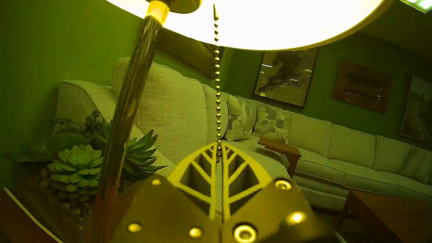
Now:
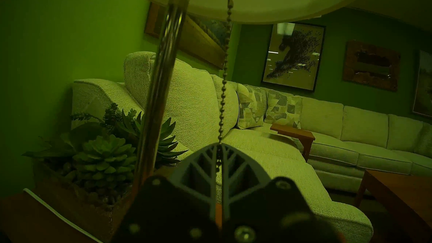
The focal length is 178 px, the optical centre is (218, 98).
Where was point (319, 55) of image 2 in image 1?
[311, 72]
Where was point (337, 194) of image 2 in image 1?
[322, 212]
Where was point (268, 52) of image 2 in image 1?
[262, 65]
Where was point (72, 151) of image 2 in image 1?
[49, 158]
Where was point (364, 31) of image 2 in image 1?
[357, 52]
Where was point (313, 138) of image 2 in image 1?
[299, 155]
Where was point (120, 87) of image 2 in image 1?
[107, 92]
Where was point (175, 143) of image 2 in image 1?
[154, 158]
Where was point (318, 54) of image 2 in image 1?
[310, 71]
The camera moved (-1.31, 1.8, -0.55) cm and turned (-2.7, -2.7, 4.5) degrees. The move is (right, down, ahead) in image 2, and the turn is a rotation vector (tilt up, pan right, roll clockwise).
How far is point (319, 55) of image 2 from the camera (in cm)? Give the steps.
In image 1: (311, 72)
Lens distortion: small
With the camera's turn undone = (311, 72) rotated by (2.7, 2.7, -4.5) degrees = (320, 55)
Shift in x = 320 - 319 = 1 px, too small to triangulate
Depth ≈ 247.9 cm
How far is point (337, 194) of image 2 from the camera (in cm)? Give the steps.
In image 1: (322, 212)
Lens distortion: too large to triangulate
Depth ≈ 165.8 cm
